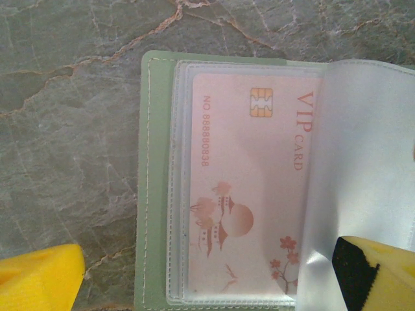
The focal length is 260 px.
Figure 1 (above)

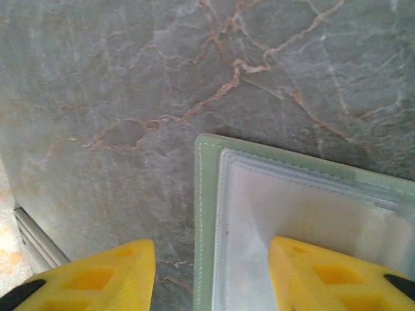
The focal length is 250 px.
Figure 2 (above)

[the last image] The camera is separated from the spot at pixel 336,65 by 3 inches.
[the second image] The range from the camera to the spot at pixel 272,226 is 4 inches.
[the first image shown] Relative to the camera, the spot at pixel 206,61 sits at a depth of 4 inches.
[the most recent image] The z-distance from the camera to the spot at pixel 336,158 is 3 inches.
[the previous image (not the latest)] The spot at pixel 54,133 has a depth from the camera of 4 inches.
